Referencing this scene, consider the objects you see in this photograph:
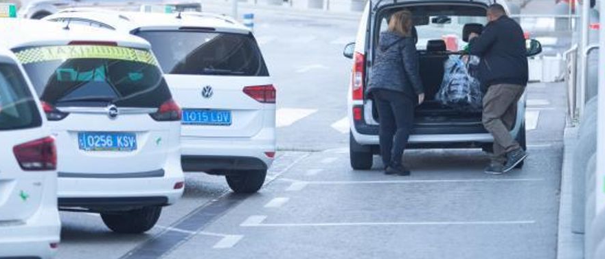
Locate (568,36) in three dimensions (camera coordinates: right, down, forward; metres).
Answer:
(6.72, -2.35, 45.58)

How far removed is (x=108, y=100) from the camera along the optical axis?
12984mm

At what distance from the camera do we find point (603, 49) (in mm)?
9398

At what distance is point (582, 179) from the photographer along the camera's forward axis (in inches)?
480

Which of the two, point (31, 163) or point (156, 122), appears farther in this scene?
point (156, 122)

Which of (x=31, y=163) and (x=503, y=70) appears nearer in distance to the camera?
(x=31, y=163)

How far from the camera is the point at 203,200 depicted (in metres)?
16.2

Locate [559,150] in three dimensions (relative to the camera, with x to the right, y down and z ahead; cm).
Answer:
(290, 24, 2034)

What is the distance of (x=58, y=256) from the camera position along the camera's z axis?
12.6 meters

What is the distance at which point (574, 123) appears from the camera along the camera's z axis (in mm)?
21306

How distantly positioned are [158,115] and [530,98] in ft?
56.3

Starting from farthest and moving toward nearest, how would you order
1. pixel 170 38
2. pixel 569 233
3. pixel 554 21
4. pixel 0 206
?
pixel 554 21, pixel 170 38, pixel 569 233, pixel 0 206

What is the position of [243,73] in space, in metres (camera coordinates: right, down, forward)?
(-0.53, -0.51, 16.08)

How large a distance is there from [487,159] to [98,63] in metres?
7.53

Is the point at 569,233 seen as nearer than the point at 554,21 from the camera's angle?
Yes

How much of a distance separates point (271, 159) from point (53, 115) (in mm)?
3717

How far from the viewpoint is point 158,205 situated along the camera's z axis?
43.4 ft

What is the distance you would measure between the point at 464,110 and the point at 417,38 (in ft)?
2.91

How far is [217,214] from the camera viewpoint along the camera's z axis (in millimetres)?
15197

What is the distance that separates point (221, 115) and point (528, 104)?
13.1 metres

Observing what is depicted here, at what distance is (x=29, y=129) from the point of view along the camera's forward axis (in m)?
10.3

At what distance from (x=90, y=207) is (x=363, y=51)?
18.3 ft

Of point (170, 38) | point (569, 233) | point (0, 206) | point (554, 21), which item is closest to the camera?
point (0, 206)
